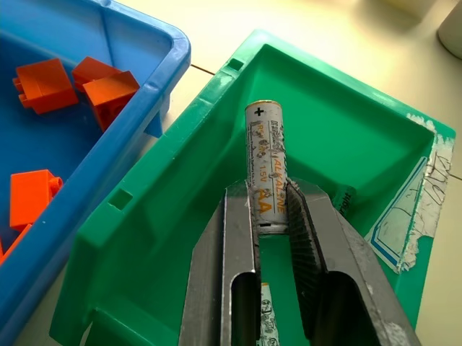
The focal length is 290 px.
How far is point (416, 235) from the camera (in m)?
0.131
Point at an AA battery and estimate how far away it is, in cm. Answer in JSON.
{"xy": [267, 164], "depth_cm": 10.3}
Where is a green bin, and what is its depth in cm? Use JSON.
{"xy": [166, 238], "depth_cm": 18.0}
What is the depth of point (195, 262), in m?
0.063
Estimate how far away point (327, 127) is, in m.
0.191
